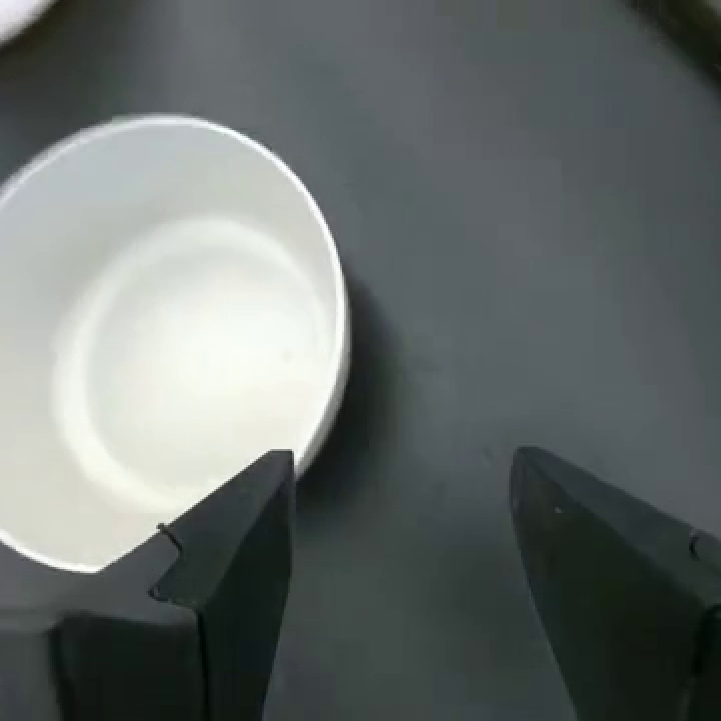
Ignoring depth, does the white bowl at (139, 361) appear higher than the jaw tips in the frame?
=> Yes
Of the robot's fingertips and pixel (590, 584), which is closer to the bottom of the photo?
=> Pixel (590, 584)
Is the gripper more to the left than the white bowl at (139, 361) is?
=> No
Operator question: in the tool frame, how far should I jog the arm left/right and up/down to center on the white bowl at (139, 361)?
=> Left by 0.099 metres, down by 0.043 metres
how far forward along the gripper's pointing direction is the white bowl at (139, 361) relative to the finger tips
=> 0.169 metres
